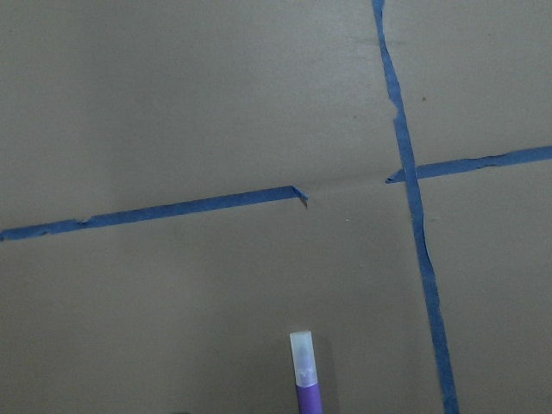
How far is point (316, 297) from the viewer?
0.991 ft

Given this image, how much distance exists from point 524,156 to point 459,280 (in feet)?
0.351

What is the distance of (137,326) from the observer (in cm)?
31.3

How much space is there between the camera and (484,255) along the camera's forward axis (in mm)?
294

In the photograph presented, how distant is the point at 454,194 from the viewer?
0.992 feet

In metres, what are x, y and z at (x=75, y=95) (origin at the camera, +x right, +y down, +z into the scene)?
(-0.175, -0.096, 0.345)

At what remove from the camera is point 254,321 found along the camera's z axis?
305 mm

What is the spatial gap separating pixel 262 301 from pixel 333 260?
6.3cm

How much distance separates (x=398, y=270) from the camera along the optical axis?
299 millimetres

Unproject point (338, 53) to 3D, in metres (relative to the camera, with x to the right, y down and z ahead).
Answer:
(0.050, -0.125, 0.326)

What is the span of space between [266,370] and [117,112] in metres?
0.243

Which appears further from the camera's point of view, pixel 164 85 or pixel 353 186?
pixel 164 85

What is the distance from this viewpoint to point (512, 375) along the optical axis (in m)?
0.282

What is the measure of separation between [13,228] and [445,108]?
36.7 centimetres

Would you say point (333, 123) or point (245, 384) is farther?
point (333, 123)

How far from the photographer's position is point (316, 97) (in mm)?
323

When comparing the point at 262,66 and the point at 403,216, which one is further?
the point at 262,66

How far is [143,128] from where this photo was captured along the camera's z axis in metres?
0.335

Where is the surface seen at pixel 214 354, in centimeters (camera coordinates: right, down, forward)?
(-4.8, 11.4, 30.4)

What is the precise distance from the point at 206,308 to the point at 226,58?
206mm
